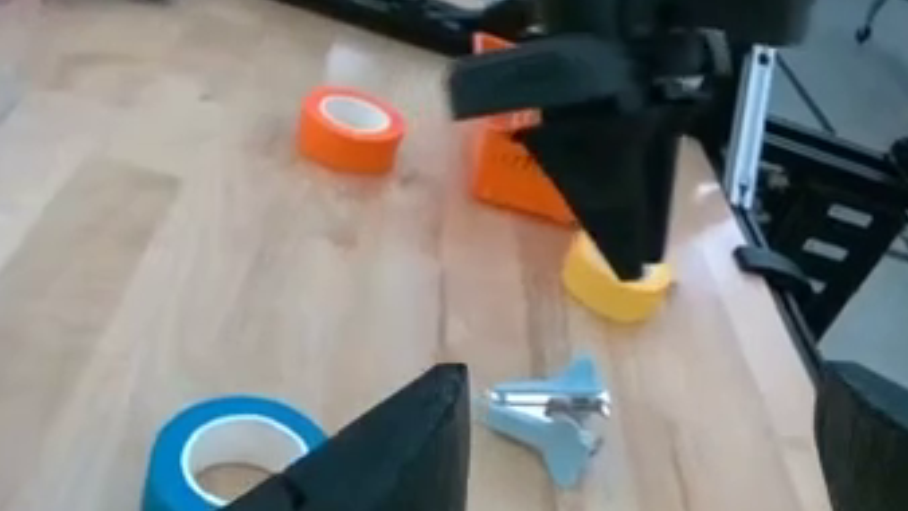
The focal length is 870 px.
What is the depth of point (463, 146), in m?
0.590
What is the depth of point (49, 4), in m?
0.538
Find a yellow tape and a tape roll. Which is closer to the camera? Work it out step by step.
Yellow tape: pixel (616, 302), depth ≈ 48.7 cm
Tape roll: pixel (245, 431), depth ≈ 30.6 cm
Comparison: 30.6 < 48.7
Closer to the camera: tape roll
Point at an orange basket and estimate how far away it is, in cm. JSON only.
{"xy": [509, 181], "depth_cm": 53.4}
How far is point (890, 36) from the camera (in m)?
4.800
